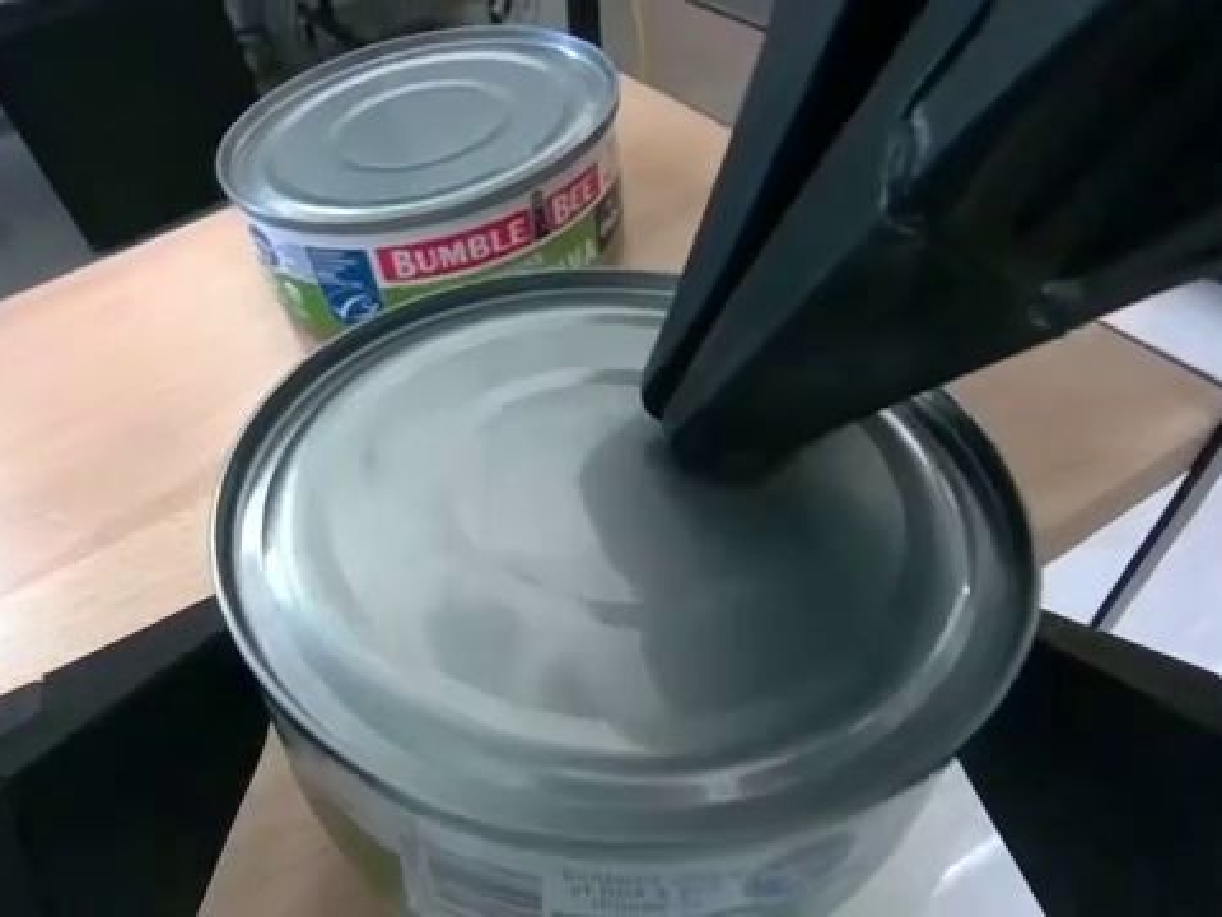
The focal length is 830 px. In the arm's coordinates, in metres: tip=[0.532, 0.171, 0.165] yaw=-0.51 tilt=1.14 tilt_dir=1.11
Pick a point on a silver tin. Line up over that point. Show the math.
Silver tin: at (627, 574)
Where the gripper would land: (605, 611)
Gap right in the image: about 0.003 m
Gap up in the image: about -0.007 m (as if seen from straight overhead; perspective puts the point's pixel above the landing spot)
Image right, in the arm's axes = (cos(yaw), sin(yaw)) = (cos(-0.51), sin(-0.51)) = (0.873, -0.488)
Image up, in the arm's axes = (-sin(yaw), cos(yaw)) = (0.488, 0.873)
Move = gap right * image right + gap up * image up = 0.003 * (0.873, -0.488) + (-0.007) * (0.488, 0.873) = (-0.001, -0.008) m
Goal = tip + move = (0.532, 0.171) + (-0.001, -0.008) = (0.531, 0.163) m
Length of the move = sqrt((-0.001)^2 + (-0.008)^2) = 0.008 m
Lined up before the move (within 0.02 m)? 0.008 < 0.02, so yes
